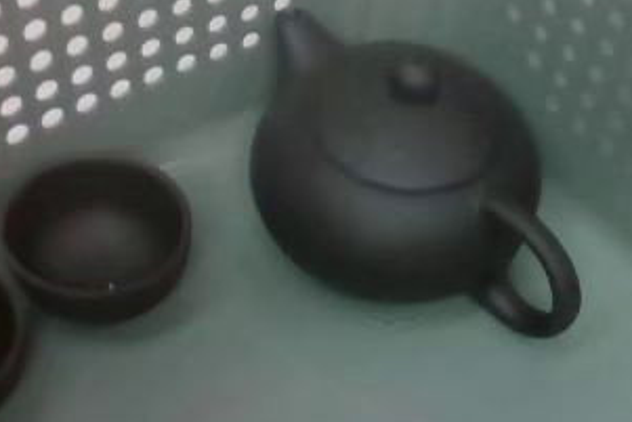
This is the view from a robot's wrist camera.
A gripper closing on the black teapot needs an opening of about 0.080 m.
The camera's distance to the black teapot comes out to 0.330 m.
